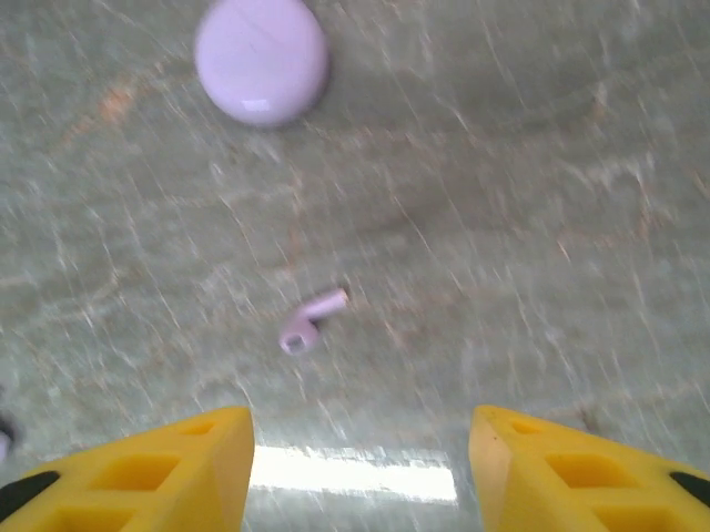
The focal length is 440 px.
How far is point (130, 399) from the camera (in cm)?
19.0
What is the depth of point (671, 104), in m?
0.164
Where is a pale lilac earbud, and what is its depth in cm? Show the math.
Location: (300, 333)
Opposite edges: (285, 352), (334, 290)
Size in pixels = √((334 - 285)² + (352 - 290)²) = 79 px
Physical size ≈ 3.1 cm
Distance from the camera = focal length × physical size / size in pixels = 440 × 3.1 / 79 = 17.3 cm
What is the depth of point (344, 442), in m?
0.183
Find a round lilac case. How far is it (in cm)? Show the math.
Location: (260, 49)
Opposite edges: (195, 63), (327, 63)
Size in pixels = 327 - 195 = 132 px
Physical size ≈ 4.9 cm
Distance from the camera = focal length × physical size / size in pixels = 440 × 4.9 / 132 = 16.3 cm
